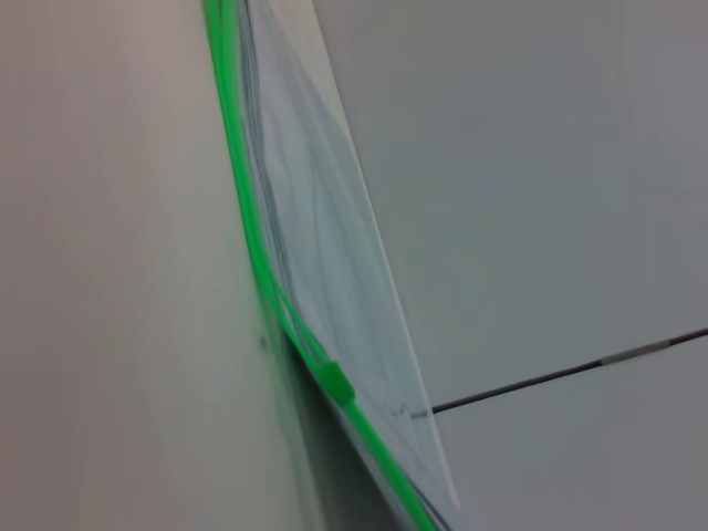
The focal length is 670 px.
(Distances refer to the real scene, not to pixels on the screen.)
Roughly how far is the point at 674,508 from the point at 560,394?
92 millimetres

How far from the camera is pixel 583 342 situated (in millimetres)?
447

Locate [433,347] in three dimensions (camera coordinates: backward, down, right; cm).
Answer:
(-46.3, 5.6, 5.0)

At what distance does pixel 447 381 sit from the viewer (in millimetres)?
455

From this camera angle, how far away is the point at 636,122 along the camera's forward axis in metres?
0.487

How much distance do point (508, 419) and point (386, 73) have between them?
0.279m

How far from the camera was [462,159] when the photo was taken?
50.3cm

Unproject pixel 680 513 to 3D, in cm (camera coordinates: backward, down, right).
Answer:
(-40.8, 14.9, 19.3)

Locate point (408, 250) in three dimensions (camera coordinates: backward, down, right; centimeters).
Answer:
(-48.9, -1.2, 3.5)

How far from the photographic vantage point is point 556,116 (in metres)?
0.501

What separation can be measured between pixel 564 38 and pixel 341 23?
17.5 cm

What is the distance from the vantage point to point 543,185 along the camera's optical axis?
1.600 ft

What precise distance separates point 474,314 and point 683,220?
153 mm

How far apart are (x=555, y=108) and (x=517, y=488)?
0.897ft

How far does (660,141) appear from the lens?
0.477 metres

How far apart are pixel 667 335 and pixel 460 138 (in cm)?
20.0

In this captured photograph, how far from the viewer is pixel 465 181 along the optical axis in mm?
497

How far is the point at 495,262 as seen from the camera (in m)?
0.475
